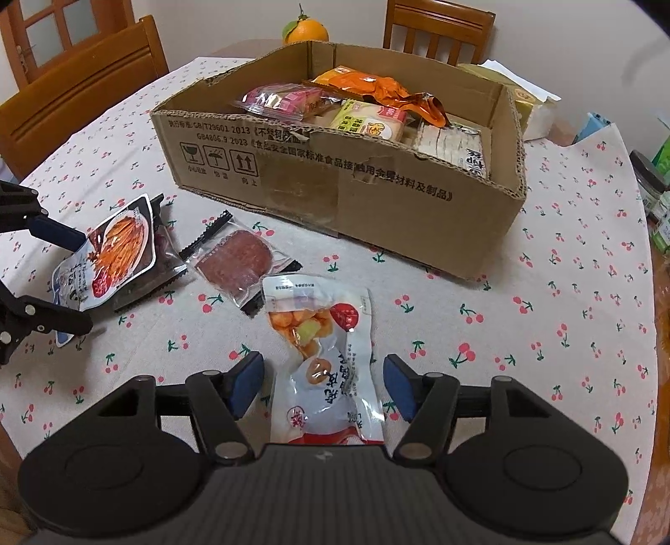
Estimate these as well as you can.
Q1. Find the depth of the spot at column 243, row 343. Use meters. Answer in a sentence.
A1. The estimated depth of the spot at column 243, row 343 from the camera is 0.169 meters.

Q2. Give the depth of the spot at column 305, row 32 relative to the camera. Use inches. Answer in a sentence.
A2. Looking through the camera, the spot at column 305, row 32 is about 15.2 inches away.

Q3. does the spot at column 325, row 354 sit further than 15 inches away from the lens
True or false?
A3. false

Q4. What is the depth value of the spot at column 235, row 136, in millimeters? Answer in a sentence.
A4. The distance between the lens and the spot at column 235, row 136 is 167 millimeters.

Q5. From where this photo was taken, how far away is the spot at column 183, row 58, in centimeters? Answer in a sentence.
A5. The camera is separated from the spot at column 183, row 58 by 133.1 centimeters.

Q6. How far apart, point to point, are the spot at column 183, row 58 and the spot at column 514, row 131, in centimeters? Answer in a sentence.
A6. The vector from the spot at column 183, row 58 to the spot at column 514, row 131 has a length of 196.0 centimeters.

